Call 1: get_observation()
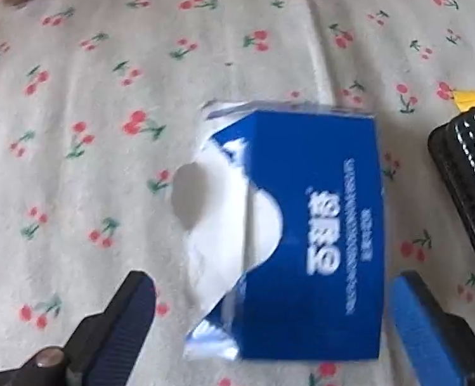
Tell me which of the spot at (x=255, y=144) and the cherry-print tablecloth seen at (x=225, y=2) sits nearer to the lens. spot at (x=255, y=144)
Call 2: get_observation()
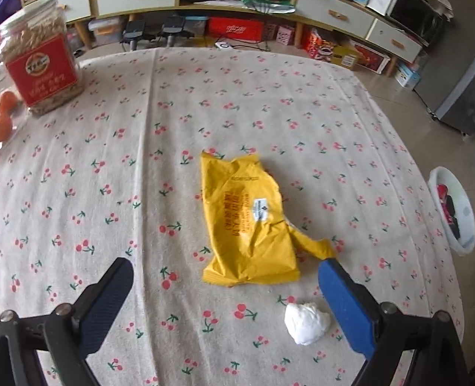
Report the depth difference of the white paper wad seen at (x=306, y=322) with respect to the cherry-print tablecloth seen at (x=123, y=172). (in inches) -1.9
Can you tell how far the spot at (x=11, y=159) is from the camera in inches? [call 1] 6.2
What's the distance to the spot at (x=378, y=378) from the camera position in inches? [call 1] 5.1
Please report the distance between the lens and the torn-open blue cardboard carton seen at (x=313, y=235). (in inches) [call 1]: 5.0
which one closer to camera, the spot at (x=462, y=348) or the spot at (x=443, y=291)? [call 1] spot at (x=462, y=348)
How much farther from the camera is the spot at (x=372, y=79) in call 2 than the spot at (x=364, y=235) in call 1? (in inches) 38.7
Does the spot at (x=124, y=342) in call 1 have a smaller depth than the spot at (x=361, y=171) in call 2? yes
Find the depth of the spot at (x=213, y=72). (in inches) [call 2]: 11.5
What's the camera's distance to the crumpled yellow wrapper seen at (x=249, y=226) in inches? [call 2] 7.2
